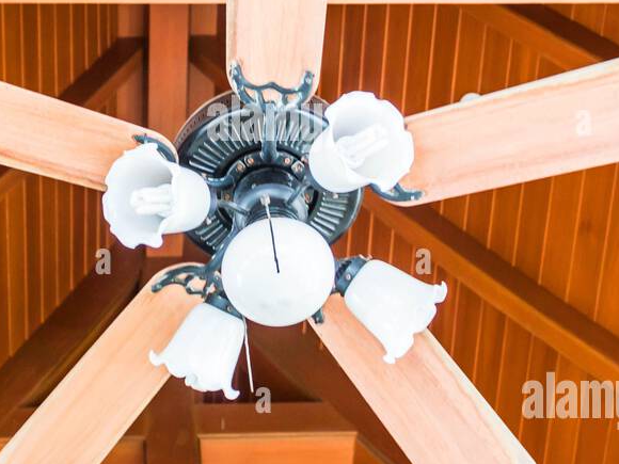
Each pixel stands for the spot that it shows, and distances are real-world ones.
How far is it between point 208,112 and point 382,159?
40 cm

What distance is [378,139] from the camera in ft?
6.19

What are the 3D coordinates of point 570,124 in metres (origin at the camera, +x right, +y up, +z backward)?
(0.45, 0.19, -1.99)

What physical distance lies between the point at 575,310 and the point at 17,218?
2775mm

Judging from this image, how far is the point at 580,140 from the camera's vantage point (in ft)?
6.58

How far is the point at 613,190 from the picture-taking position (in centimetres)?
508

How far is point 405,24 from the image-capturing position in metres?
5.73

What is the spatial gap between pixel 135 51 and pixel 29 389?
185 centimetres

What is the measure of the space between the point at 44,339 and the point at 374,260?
14.1ft

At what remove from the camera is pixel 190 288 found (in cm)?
216

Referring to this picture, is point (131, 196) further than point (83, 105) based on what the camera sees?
No

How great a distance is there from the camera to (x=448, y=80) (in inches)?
222

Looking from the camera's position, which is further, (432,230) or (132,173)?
(432,230)

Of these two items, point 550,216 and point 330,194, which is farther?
point 550,216

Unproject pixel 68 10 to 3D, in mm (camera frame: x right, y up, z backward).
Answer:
(-1229, 1133, -5805)

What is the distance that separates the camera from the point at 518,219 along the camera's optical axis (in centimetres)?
547

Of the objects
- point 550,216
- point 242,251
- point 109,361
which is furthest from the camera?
point 550,216

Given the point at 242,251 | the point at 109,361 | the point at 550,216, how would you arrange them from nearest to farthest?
the point at 242,251 < the point at 109,361 < the point at 550,216

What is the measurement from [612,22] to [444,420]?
3156 millimetres

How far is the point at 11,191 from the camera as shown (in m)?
5.67

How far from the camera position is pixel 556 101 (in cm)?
198

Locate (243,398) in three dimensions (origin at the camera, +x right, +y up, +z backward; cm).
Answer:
(-34, -85, -594)

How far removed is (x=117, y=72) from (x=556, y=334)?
257 cm
